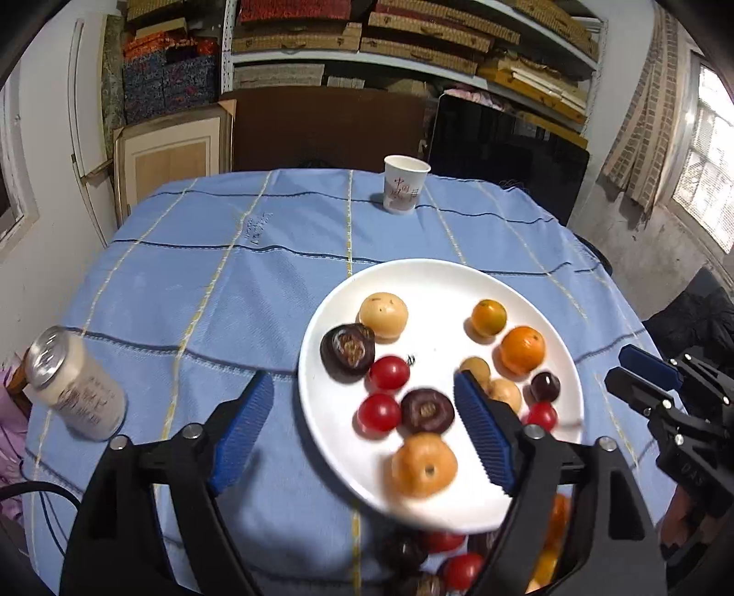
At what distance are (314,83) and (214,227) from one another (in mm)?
1006

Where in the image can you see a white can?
[76, 383]

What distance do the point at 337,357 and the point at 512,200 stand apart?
0.592 meters

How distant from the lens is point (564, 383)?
0.215m

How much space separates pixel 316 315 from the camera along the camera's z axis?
0.223 m

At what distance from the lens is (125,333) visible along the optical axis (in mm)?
215

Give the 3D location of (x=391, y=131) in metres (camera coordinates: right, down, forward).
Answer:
(0.123, -0.749, 1.072)

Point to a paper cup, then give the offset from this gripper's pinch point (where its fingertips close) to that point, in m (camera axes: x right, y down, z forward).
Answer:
[405,184], offset (0.064, -0.211, 0.265)

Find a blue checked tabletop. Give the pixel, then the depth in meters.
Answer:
(193, 275), 0.285 meters

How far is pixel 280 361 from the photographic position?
0.756 feet

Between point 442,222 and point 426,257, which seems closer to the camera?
point 426,257

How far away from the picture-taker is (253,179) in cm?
47.4

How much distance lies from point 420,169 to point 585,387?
38.4cm

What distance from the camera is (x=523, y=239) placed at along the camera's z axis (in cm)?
45.1

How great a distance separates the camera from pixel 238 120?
0.929 metres

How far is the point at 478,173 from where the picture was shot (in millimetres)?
1143

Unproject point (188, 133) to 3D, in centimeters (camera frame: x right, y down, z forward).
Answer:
(-74.1, -71.8, 86.7)

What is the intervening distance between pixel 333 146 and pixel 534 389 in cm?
118.8

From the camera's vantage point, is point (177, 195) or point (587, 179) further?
point (587, 179)

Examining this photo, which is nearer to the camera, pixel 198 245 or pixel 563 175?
pixel 198 245

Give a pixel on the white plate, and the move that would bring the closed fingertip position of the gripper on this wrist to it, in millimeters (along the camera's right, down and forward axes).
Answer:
[441,280], offset (84, -58, 163)
